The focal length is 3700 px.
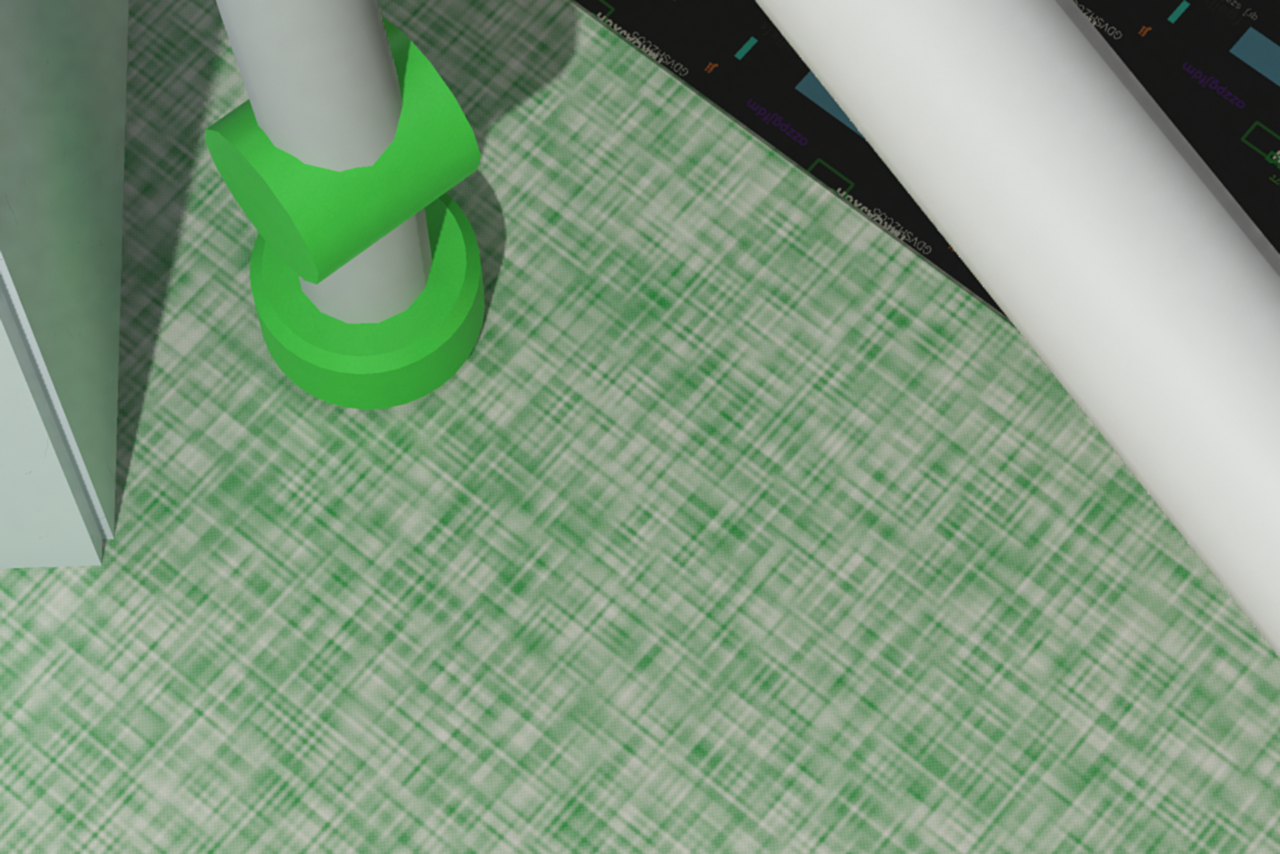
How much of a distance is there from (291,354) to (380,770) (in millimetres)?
127

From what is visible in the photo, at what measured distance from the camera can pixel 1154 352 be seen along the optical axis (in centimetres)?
58.5

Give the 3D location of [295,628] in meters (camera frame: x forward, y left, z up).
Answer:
(1.100, 0.102, -0.060)

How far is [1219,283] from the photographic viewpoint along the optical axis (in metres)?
0.586

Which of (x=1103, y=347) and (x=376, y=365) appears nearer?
(x=1103, y=347)

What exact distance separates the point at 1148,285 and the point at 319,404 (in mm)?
571

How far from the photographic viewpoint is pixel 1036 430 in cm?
112.2

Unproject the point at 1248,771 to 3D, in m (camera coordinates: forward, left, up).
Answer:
(1.080, -0.178, -0.101)

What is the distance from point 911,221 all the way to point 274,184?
2.785ft

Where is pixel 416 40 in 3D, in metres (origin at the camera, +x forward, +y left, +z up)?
(1.176, 0.071, 0.123)

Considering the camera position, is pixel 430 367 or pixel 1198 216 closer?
pixel 1198 216

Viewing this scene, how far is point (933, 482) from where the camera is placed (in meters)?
1.116

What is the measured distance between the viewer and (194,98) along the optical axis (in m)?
1.169

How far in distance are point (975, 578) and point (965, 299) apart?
9.2 cm

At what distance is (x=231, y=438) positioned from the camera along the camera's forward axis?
3.687 feet

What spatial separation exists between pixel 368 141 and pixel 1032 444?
0.239 metres

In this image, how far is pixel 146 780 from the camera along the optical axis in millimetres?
1082

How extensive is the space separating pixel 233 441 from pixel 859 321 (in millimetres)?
195

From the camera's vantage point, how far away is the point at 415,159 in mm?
1021

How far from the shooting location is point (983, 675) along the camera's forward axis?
1.092 m

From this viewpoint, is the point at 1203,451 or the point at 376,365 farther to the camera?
the point at 376,365
